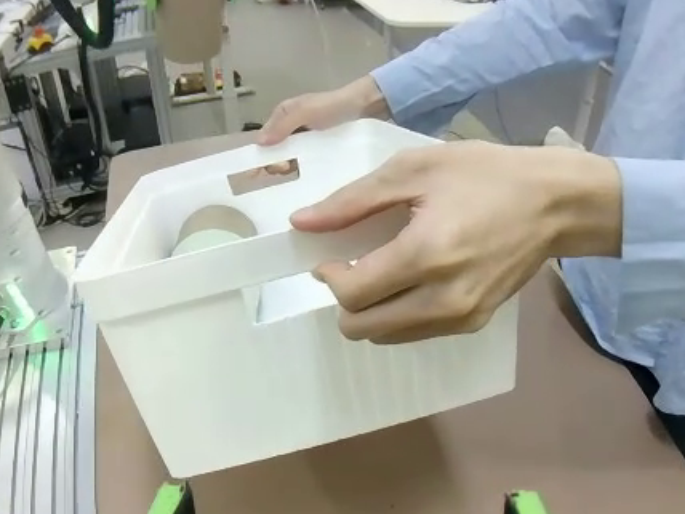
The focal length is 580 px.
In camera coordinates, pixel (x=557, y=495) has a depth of 49.4 cm.
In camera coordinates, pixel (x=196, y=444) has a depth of 35.8 cm.
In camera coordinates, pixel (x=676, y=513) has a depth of 46.7 cm.
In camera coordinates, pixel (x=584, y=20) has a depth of 57.2 cm.
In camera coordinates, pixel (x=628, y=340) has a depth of 59.5 cm.
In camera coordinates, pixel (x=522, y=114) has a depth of 316.7 cm.
